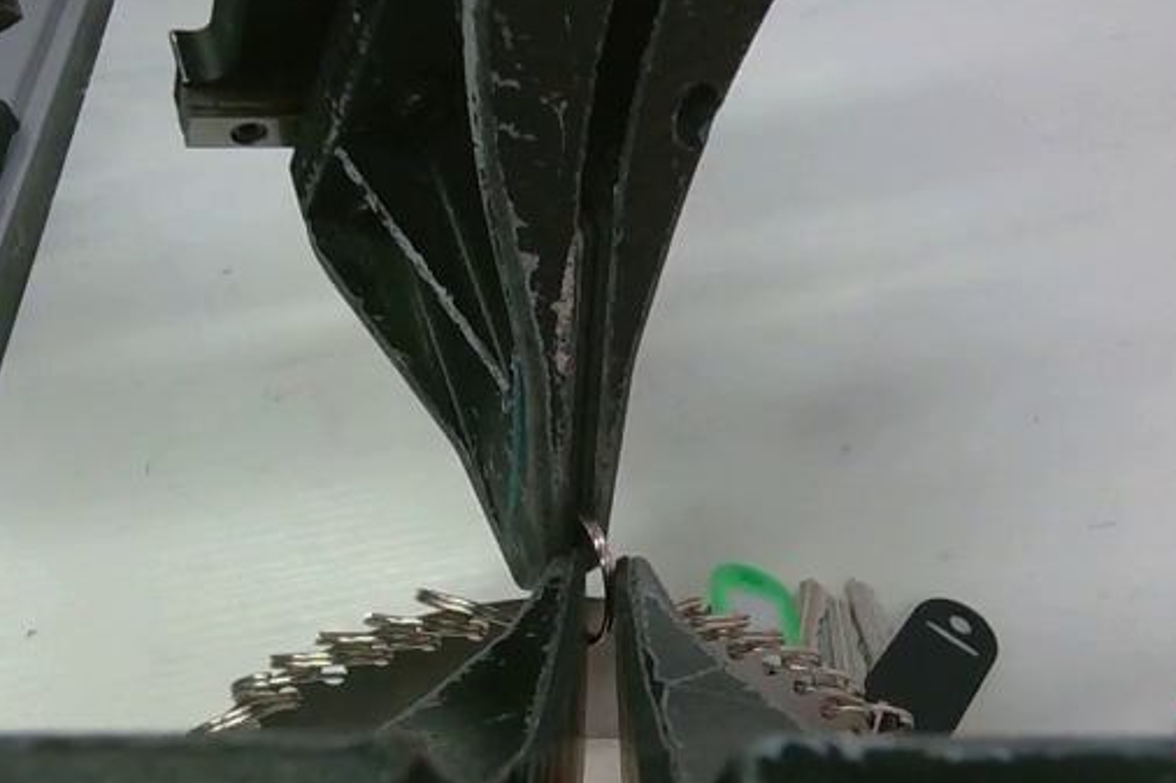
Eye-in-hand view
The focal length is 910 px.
- What sign is the black tag @ column 930, row 672's horizontal offset from centre if rightward counts as positive, positive or negative? Return JSON.
- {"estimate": "positive"}
- Hit the black tag @ column 930, row 672 sideways toward the nearest side edge of the frame. Which way is that, right or left? Return JSON.
- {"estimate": "right"}
